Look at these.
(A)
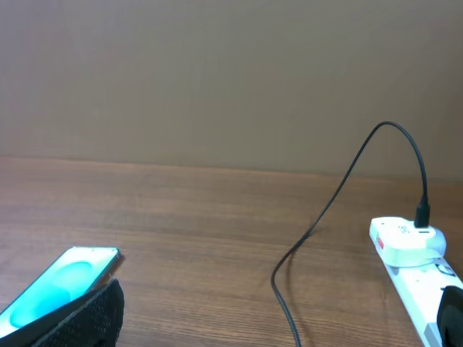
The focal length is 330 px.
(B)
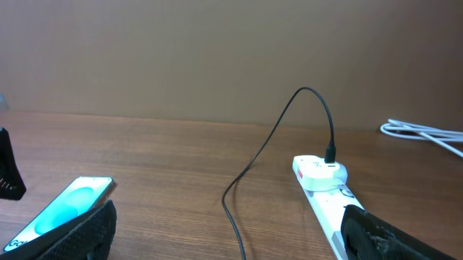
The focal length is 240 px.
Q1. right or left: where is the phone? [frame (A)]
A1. left

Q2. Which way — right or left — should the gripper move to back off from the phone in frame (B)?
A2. right

